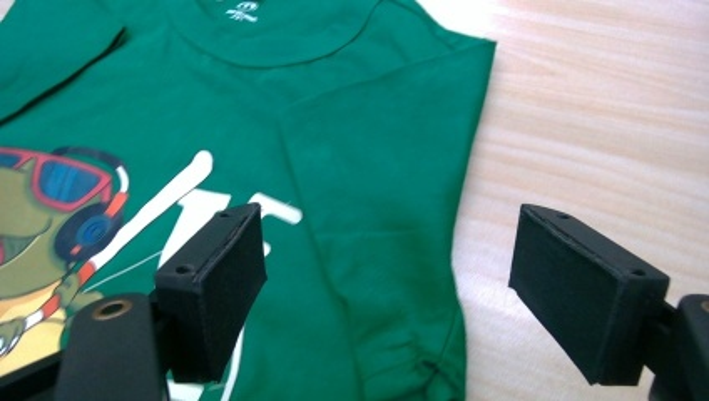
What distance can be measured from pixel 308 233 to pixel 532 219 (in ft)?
0.321

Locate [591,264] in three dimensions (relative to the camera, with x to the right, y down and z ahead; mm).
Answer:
(46, 12, 70)

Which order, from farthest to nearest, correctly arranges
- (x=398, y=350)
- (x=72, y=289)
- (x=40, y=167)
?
(x=40, y=167) → (x=72, y=289) → (x=398, y=350)

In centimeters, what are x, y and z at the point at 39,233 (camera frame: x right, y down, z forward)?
(-14.9, 1.5, 17.1)

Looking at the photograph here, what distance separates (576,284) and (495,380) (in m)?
0.078

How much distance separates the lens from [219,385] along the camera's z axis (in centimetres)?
13.9

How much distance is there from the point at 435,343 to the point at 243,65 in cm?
17.3

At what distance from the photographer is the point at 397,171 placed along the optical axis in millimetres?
171

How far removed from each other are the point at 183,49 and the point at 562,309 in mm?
228

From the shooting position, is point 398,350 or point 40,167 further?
point 40,167

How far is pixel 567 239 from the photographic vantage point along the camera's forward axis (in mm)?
77

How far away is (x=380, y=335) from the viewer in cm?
14.2

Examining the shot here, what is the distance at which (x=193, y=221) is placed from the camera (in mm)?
168

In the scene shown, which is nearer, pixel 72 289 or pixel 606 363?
pixel 606 363

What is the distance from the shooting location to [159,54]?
0.695 ft

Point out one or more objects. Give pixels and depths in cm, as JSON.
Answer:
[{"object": "shirt", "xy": [360, 126], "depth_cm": 18.2}, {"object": "bare table", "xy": [602, 107], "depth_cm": 17.9}]

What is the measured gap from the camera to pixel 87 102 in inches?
7.88

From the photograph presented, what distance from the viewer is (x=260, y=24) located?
217 millimetres
